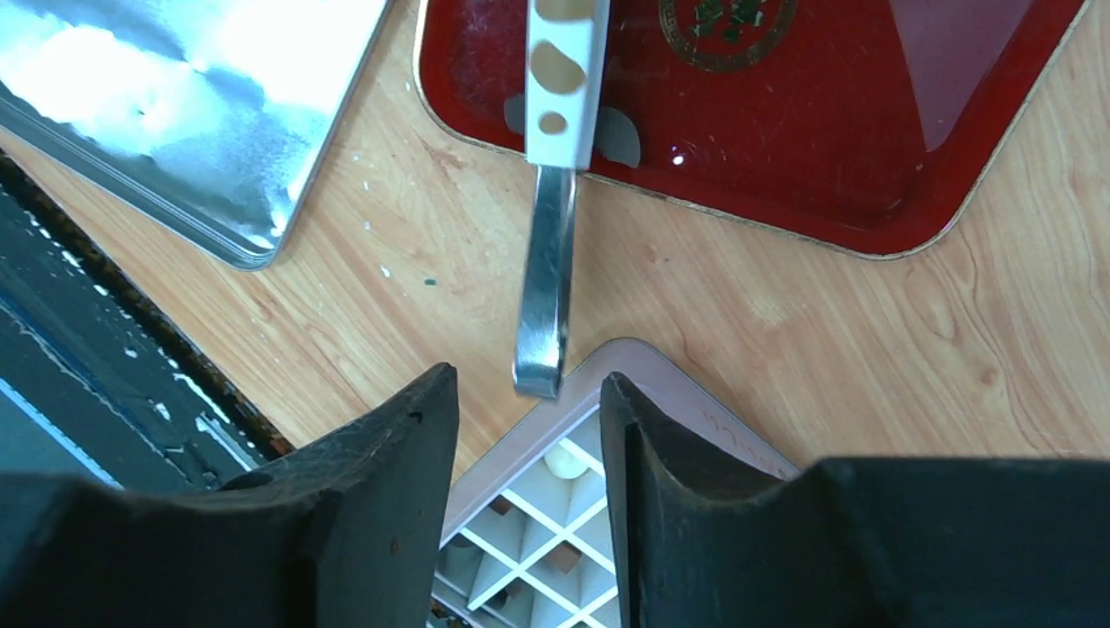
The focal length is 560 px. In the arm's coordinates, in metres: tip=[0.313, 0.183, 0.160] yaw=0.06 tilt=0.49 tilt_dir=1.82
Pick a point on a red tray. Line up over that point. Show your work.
Red tray: at (822, 117)
Where the gripper would land: (555, 280)
Offset right in the picture ≈ 0.112 m
Offset up in the picture ≈ 0.057 m
Picture right, in the arm's axes = (cos(yaw), sin(yaw)) = (cos(0.06), sin(0.06)) = (0.998, 0.060)
Picture up, in the arm's axes = (-sin(yaw), cos(yaw)) = (-0.060, 0.998)
Move = offset right × picture right + offset up × picture up = 0.112 × (0.998, 0.060) + 0.057 × (-0.060, 0.998) = (0.108, 0.064) m
Target = tip + move = (0.313, 0.183) + (0.108, 0.064) = (0.421, 0.247) m
Distance to move = √(0.108² + 0.064²) = 0.126 m
Already lined up (within 0.02 m)? 0.126 ≥ 0.02, so no
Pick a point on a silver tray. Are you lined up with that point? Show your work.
Silver tray: at (174, 94)
Where the gripper would land: (555, 280)
Offset right in the picture ≈ -0.196 m
Offset up in the picture ≈ 0.069 m
Picture right, in the arm's axes = (cos(yaw), sin(yaw)) = (cos(0.06), sin(0.06)) = (0.998, 0.060)
Picture up, in the arm's axes = (-sin(yaw), cos(yaw)) = (-0.060, 0.998)
Move = offset right × picture right + offset up × picture up = -0.196 × (0.998, 0.060) + 0.069 × (-0.060, 0.998) = (-0.200, 0.057) m
Target = tip + move = (0.313, 0.183) + (-0.200, 0.057) = (0.113, 0.240) m
Distance to move = √((-0.200)² + 0.057²) = 0.208 m
Lined up (within 0.02 m)? 0.208 ≥ 0.02, so no
